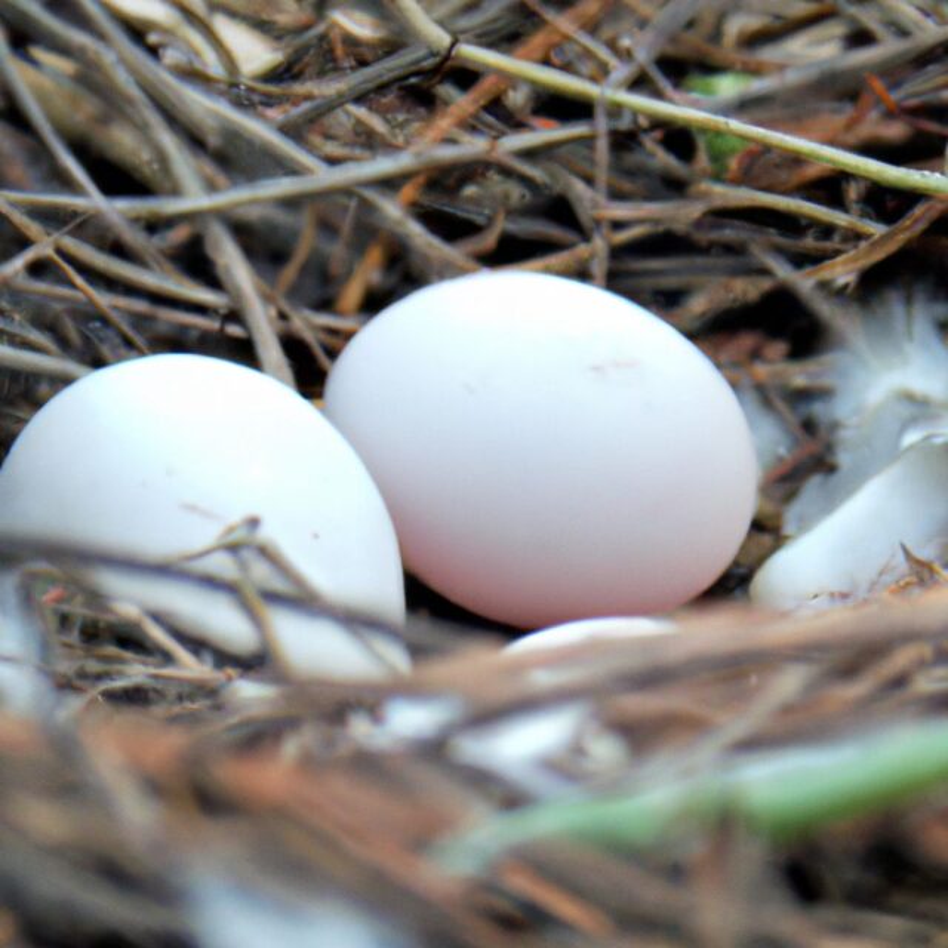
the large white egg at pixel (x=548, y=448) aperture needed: 31 millimeters
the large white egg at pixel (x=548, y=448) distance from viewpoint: 196 millimeters
